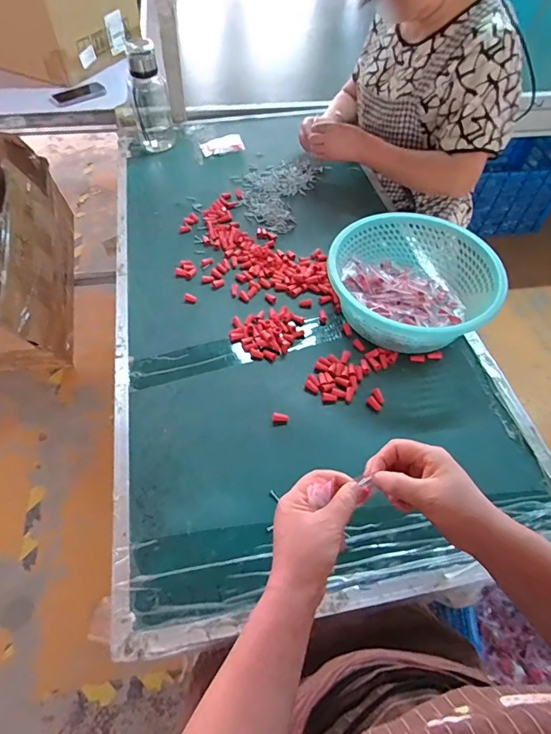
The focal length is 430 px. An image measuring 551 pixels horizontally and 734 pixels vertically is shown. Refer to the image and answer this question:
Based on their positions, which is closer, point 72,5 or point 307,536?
point 307,536

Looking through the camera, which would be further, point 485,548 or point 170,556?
point 170,556

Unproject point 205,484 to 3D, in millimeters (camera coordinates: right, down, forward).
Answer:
(-95, 158, 589)

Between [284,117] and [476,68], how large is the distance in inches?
22.68

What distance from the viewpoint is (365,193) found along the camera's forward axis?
101.0 cm

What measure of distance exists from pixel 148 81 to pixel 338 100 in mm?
496

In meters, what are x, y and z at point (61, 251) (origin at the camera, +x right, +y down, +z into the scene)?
(-0.748, -0.406, 1.476)

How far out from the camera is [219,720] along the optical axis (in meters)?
0.329

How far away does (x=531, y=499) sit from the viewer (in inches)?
23.58

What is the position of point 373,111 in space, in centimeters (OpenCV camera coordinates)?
(22.6, -59.5, 99.6)

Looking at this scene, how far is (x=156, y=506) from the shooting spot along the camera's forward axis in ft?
1.875

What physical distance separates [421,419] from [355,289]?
245 millimetres

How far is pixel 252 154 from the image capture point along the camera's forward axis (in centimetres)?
110.6

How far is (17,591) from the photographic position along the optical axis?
115.4 cm

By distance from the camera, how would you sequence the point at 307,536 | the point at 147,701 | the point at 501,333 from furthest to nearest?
the point at 501,333 > the point at 147,701 > the point at 307,536

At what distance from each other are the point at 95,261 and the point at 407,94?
1.504 m

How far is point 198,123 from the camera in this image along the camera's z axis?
117.4 cm

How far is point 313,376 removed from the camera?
69.3 cm

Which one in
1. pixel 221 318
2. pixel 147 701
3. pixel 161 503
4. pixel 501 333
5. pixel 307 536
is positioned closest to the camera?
pixel 307 536

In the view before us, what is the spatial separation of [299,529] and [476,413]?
405mm

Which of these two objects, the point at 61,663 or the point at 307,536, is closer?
the point at 307,536

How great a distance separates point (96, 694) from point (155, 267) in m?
1.016

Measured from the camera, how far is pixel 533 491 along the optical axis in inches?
23.88
